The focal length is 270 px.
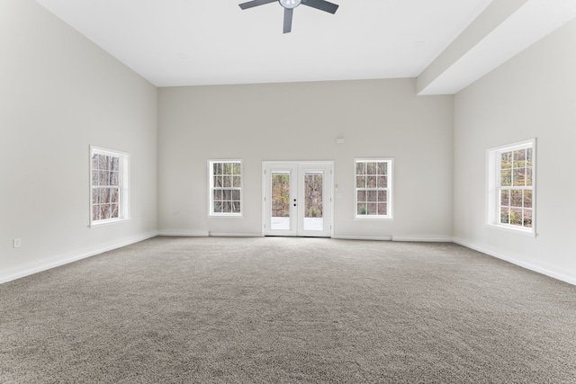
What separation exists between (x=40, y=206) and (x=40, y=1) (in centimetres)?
281

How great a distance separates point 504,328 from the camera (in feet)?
7.30

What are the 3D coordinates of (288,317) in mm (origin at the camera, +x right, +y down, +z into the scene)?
(4, 1115, 2379)

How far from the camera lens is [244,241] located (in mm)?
5984

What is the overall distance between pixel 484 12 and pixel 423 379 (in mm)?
4563

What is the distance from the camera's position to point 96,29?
4.27m

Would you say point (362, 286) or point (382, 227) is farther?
point (382, 227)

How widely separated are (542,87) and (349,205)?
3775 mm

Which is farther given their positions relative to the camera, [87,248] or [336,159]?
[336,159]

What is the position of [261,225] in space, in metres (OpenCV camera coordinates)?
(-0.65, 0.81, 6.54)

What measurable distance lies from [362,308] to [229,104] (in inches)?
217

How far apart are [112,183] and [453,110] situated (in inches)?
294

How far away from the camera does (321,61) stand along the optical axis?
5336mm

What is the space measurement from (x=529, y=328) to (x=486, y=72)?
4.55 metres

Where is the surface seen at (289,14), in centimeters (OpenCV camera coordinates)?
(2, -230, 348)

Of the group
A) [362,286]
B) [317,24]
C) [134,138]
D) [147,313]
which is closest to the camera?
[147,313]

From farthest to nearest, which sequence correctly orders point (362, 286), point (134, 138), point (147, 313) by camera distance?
point (134, 138), point (362, 286), point (147, 313)

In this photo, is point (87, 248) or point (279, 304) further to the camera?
point (87, 248)

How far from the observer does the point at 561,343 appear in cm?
202

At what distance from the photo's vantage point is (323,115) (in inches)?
250

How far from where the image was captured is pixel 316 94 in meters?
6.34

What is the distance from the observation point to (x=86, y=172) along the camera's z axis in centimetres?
456

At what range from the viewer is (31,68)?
3.63m
